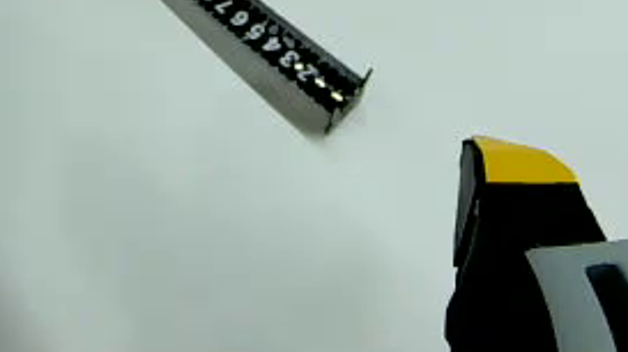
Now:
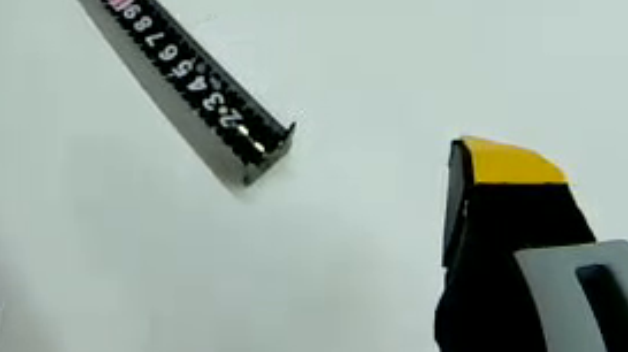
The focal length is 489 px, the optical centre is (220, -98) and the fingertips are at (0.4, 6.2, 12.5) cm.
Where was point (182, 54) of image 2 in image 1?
[253, 18]
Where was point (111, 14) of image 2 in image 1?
out of view
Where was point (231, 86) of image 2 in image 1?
[304, 43]
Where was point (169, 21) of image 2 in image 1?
out of view
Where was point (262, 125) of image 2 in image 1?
[338, 76]
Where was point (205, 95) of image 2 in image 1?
[281, 54]
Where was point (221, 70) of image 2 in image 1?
[294, 29]
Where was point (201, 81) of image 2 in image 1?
[275, 41]
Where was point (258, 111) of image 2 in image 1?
[334, 64]
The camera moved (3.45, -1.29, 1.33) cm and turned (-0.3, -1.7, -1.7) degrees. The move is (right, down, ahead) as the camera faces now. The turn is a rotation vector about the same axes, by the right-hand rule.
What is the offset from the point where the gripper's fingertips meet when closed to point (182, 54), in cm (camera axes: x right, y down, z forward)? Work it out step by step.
Match in image 1: (253, 18)
Lens distortion: small
Without the rotation = (253, 18) rotated by (0.3, 1.7, 1.7) degrees = (264, 17)
Shift in x = 264 − 182 = 82 px
Pixels from centre = 264 − 220 = 44 px
Depth = (focal length × move right − pixels from centre × move ahead) ÷ shift = (489 × 3.45 − 44 × 1.33) ÷ 82 = (1687.05 − 58.52) ÷ 82 = 1628.53 ÷ 82 = 19.9 cm
Right of the camera ≈ -1.6 cm
Down from the camera ≈ 6.4 cm
From the fingertips = (right, down, depth) − fingertips = (-1.6, 6.4, 19.9) − (0.4, 6.2, 12.5) = (-2.0, 0.2, 7.4) cm
Would closing now pinch that exact spot? no
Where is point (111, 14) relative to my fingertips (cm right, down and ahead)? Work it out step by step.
Match in image 1: out of view, so can't triangulate
Estimated depth ≈ 21.4 cm
Right of the camera ≈ -5.0 cm
Down from the camera ≈ 5.1 cm
From the fingertips = (right, down, depth) − fingertips = (-5.0, 5.1, 21.4) − (0.4, 6.2, 12.5) = (-5.4, -1.1, 8.9) cm
Would closing now pinch that exact spot? no
